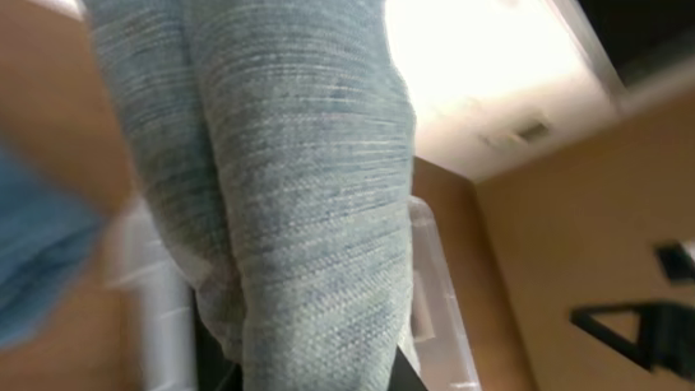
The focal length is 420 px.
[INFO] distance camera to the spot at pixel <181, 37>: 7.3 centimeters
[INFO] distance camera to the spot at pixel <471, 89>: 74.6 centimeters
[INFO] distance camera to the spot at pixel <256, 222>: 6.4 centimeters
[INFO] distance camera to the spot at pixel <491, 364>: 83.2 centimeters
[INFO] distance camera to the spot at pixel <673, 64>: 83.8 centimeters
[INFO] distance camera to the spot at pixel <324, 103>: 6.9 centimeters
